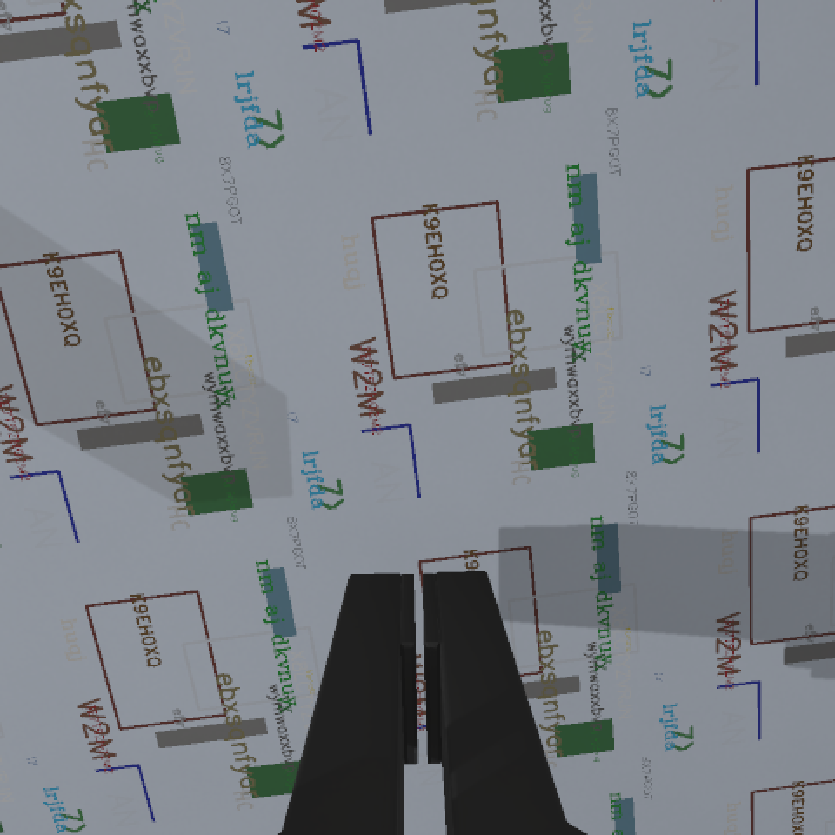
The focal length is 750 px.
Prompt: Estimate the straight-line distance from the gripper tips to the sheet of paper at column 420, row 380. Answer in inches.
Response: About 1.3 inches

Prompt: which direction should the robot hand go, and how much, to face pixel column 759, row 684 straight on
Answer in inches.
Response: 2.2 inches right, 0.9 inches down

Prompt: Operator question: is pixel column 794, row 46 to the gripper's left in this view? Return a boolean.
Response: False

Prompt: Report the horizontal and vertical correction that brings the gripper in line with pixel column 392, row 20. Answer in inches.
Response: 0.1 inches left, 3.0 inches up

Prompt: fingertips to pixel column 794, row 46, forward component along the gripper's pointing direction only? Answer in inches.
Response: About 0.7 inches

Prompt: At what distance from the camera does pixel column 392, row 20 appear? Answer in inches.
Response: About 3.8 inches

